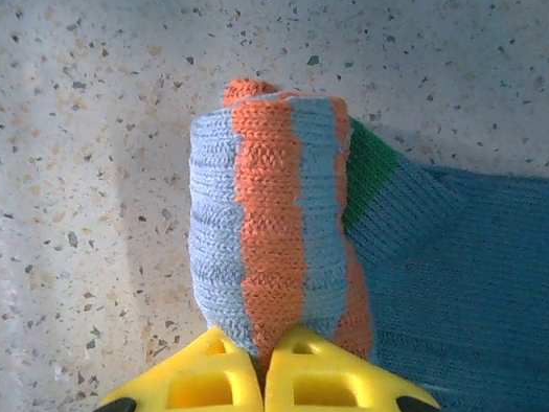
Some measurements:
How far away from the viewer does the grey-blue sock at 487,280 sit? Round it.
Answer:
Approximately 0.12 meters.
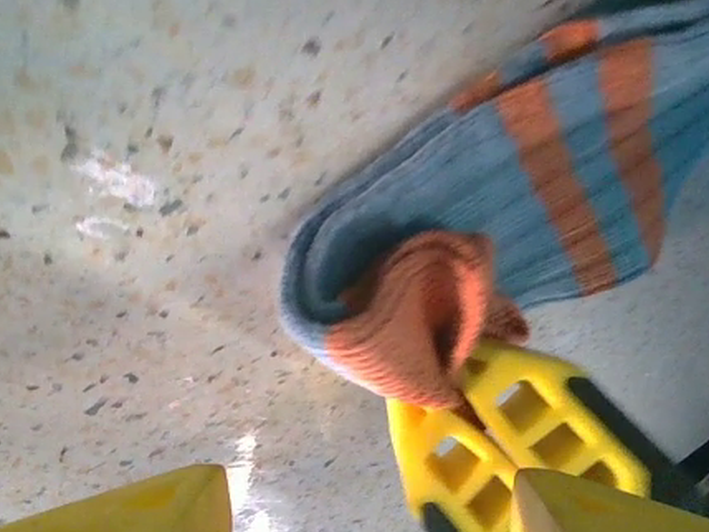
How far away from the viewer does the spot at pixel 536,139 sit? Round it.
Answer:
Approximately 0.13 meters.
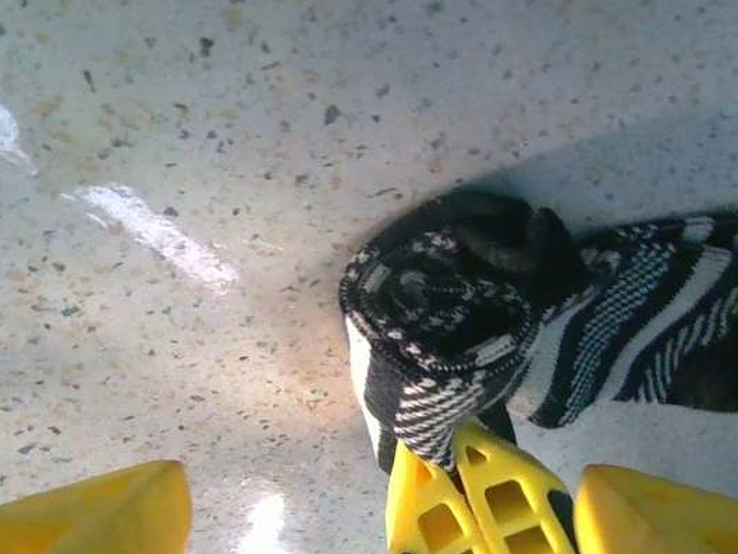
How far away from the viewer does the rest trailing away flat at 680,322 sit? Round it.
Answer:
Approximately 0.19 meters.
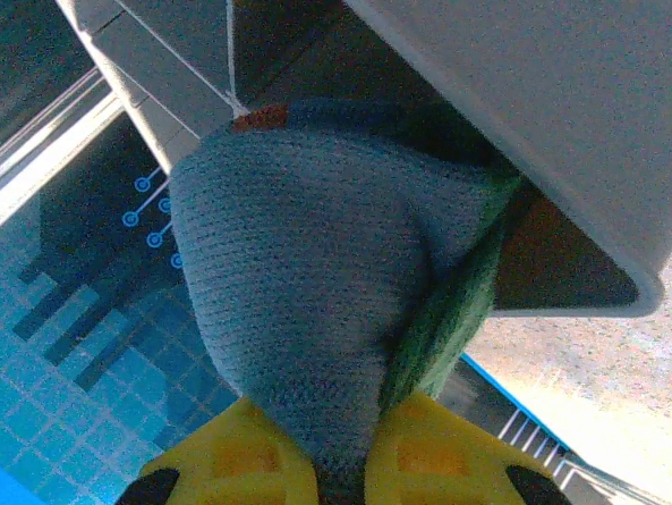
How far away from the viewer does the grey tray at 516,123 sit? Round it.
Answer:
Approximately 0.06 meters.
